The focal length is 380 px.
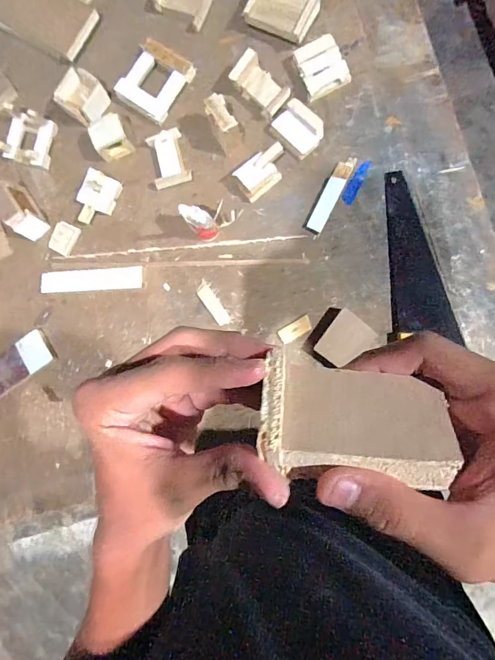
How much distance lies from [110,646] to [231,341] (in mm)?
234

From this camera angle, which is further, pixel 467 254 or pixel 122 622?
pixel 467 254

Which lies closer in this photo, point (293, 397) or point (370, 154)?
point (293, 397)

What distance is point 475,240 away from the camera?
61.0 cm

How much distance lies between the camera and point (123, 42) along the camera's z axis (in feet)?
2.46

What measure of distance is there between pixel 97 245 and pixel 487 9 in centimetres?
165.8

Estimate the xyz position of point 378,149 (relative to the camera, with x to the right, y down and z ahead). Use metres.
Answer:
(0.222, -0.303, 0.653)

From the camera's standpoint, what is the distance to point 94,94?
722 mm

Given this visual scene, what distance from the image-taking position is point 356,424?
15.9 cm

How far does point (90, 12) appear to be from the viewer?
755mm

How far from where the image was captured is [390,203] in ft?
2.11

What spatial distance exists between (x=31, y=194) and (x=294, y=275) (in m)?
0.55

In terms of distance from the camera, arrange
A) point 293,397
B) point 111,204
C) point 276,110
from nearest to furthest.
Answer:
point 293,397
point 276,110
point 111,204

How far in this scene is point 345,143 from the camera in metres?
0.66

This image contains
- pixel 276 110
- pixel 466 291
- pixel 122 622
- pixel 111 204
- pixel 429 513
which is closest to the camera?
pixel 429 513

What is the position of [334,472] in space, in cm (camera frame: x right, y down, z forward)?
(3.5, 5.7, 15.0)

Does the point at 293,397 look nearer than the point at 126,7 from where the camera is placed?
Yes

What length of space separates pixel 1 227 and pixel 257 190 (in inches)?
19.99

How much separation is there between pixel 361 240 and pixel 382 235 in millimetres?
34

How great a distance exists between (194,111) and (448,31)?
1400mm

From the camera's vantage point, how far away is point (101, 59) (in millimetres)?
750

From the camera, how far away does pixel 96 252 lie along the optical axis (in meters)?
0.74

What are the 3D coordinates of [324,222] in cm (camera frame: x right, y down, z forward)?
(13.1, -18.2, 66.0)
